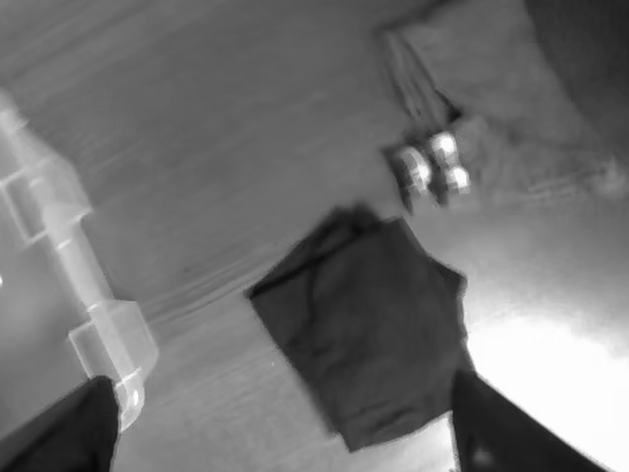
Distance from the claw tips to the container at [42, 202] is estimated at thirty centimetres.
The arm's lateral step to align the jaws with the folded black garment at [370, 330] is ten centimetres to the right.
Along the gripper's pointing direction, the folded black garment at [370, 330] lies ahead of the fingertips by twenty-seven centimetres.
